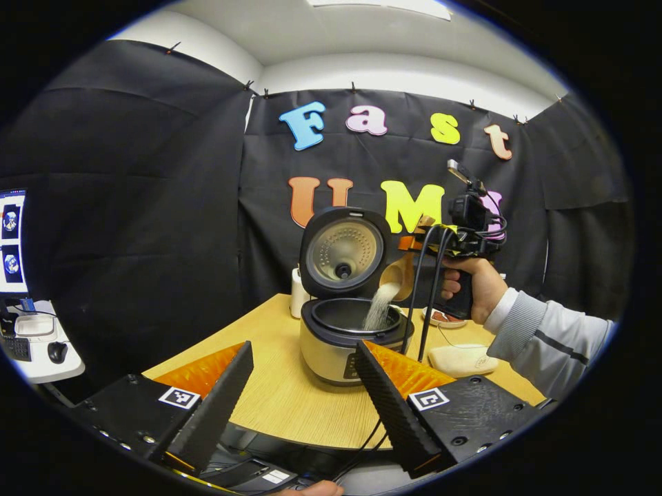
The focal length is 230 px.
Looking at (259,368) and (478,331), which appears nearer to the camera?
(259,368)

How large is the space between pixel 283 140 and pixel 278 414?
1211 millimetres

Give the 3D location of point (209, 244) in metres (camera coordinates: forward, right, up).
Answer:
(0.852, -0.527, 0.017)

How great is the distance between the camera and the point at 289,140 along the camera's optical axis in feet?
3.263

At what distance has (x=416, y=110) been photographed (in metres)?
0.912

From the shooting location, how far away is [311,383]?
1.130 ft

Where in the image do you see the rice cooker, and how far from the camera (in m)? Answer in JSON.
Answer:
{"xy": [349, 331], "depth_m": 0.347}

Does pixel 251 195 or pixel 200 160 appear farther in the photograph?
pixel 251 195

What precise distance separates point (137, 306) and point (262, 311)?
499mm

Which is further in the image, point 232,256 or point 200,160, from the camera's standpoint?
point 232,256

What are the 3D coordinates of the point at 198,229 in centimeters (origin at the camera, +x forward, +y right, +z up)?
(79.9, -54.9, 8.9)

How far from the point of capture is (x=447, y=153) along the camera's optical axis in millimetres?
925

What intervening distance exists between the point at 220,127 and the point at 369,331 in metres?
1.108

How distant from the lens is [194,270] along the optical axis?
79.2cm

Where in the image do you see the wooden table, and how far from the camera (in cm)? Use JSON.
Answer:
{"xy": [287, 400], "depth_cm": 28.3}

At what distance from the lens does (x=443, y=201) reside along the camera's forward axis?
950 millimetres

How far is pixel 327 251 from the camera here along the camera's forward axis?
0.494 m

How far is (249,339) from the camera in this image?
1.602ft

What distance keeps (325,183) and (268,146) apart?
38.7cm
